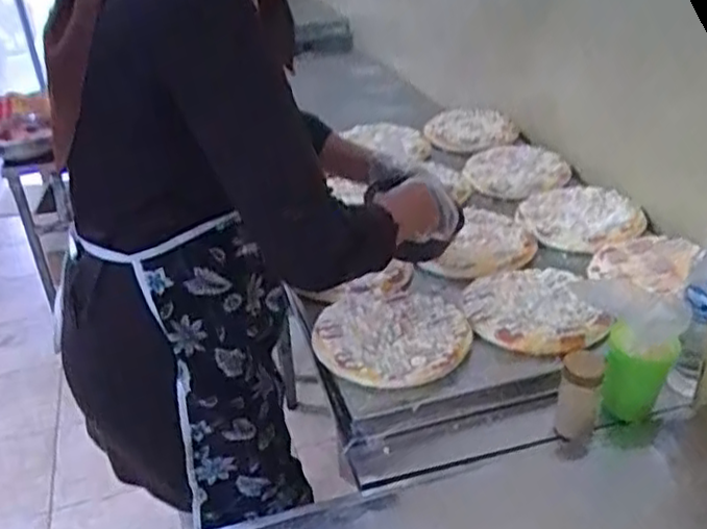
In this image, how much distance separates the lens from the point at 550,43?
1.569 metres

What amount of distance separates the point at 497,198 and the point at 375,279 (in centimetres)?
39.2

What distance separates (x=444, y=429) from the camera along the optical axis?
0.879 m

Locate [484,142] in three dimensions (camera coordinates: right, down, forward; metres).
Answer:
(0.282, -0.264, 1.565)

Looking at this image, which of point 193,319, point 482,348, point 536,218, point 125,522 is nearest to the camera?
point 193,319

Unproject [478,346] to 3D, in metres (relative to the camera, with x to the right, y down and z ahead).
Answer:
(0.162, 0.107, 0.943)

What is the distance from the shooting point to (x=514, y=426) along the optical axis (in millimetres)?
891

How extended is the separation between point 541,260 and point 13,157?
1.963 metres

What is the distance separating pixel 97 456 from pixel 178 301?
1.290 m

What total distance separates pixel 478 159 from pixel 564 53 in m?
0.300

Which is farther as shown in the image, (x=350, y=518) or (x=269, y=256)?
(x=269, y=256)

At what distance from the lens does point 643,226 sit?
48.09 inches

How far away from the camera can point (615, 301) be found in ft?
2.455

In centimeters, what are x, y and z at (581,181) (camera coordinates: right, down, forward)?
(44.7, -16.3, 142.2)

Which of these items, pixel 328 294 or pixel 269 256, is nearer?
pixel 269 256

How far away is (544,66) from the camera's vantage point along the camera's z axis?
5.216 feet

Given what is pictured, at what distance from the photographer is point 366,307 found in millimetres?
1015

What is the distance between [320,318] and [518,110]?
89.9cm

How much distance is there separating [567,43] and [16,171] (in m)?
1.916

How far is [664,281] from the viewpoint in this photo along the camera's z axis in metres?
1.045

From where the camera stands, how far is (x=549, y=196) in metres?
1.330

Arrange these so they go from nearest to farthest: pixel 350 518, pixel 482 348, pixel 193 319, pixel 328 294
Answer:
pixel 350 518 < pixel 193 319 < pixel 482 348 < pixel 328 294

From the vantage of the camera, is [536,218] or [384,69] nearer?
[536,218]
